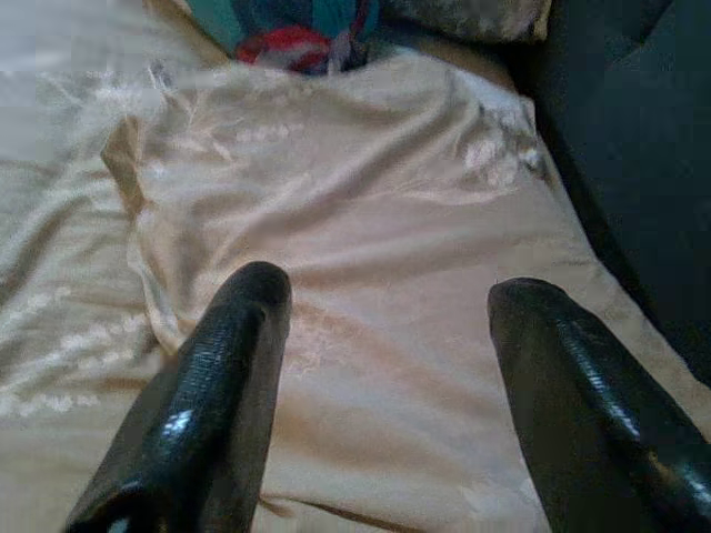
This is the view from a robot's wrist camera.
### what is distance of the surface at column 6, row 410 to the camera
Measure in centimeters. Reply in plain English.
In camera coordinates, the surface at column 6, row 410 has a depth of 31.8 cm.

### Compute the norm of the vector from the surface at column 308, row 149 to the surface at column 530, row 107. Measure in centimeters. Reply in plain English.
The real-world distance between the surface at column 308, row 149 and the surface at column 530, row 107 is approximately 46.4 cm.

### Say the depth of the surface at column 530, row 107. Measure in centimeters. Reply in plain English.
The surface at column 530, row 107 appears at a camera distance of 71.0 cm.

